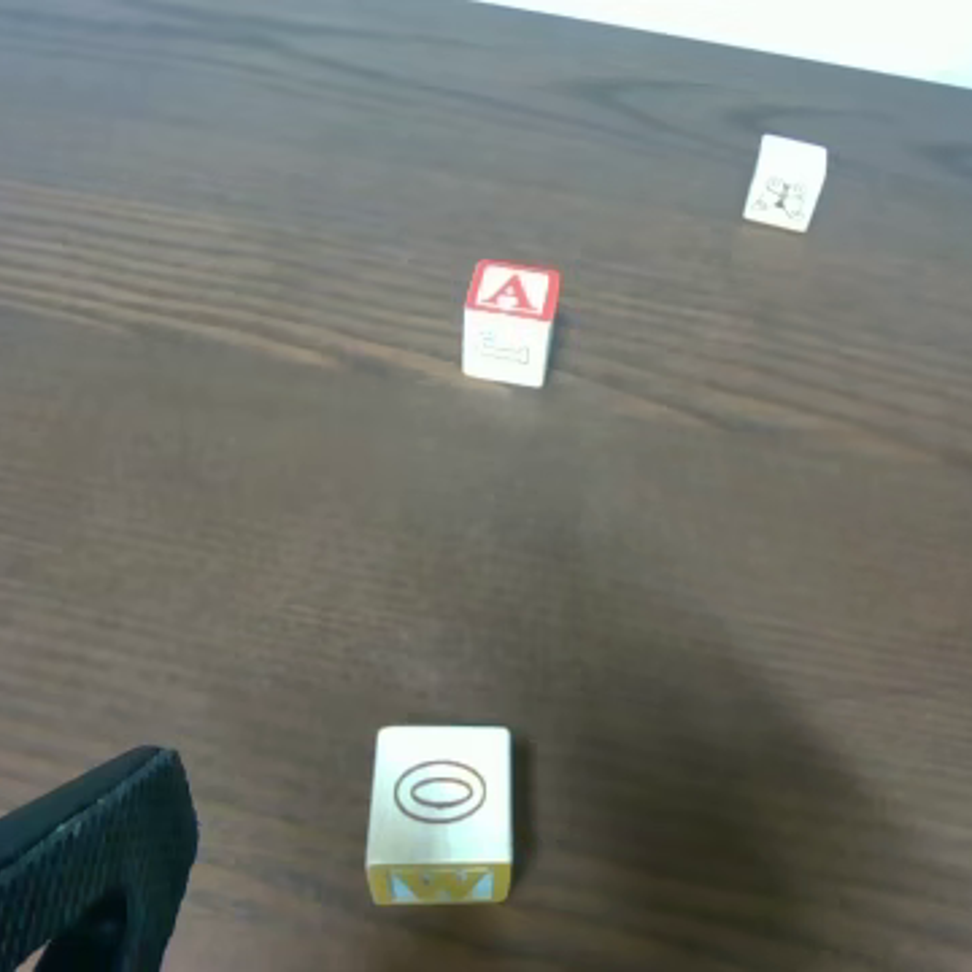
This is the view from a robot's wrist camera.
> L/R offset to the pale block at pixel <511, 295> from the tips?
2.5 centimetres left
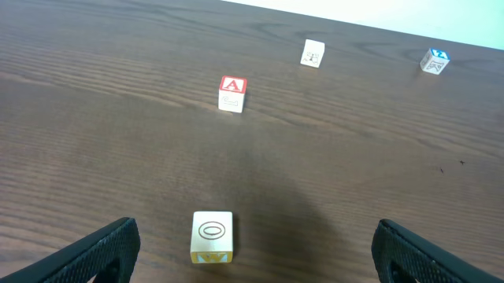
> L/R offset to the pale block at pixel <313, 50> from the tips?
9.2 centimetres right
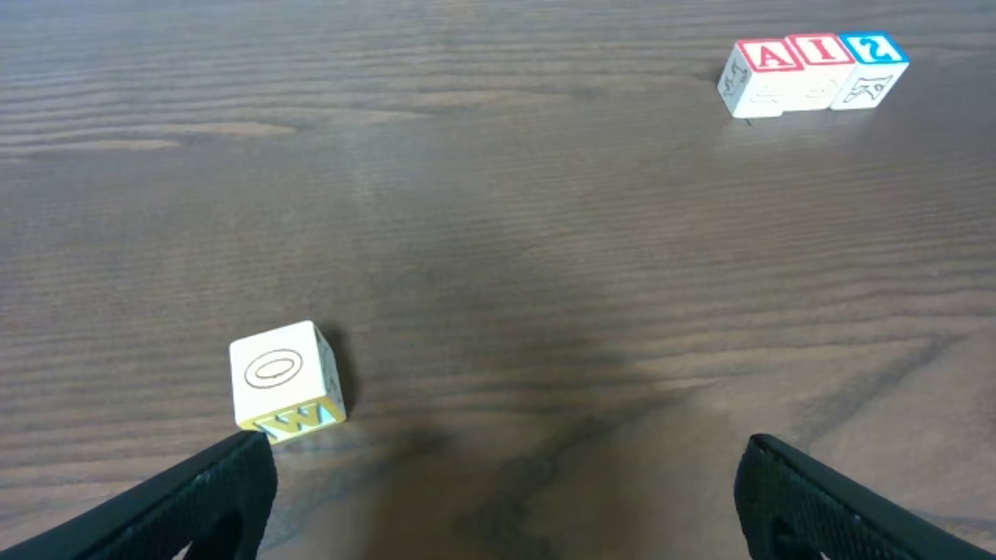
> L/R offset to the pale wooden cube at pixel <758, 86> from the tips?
14.0 centimetres right
